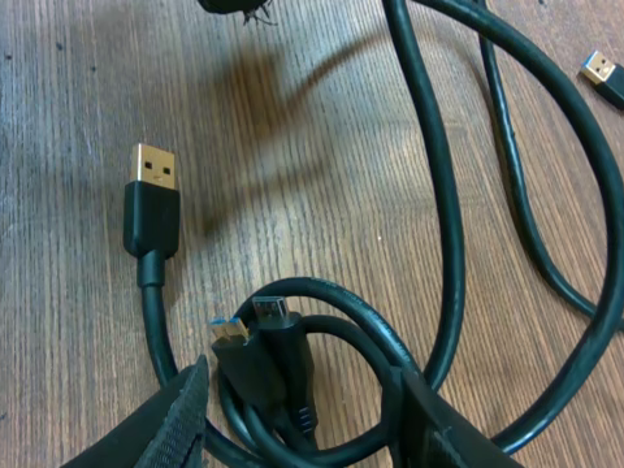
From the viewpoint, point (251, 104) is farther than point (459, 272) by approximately 52 millimeters.
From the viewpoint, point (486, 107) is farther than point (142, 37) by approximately 34 millimeters.
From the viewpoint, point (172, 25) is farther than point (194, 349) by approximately 33 millimeters.
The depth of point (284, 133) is 164 millimeters.
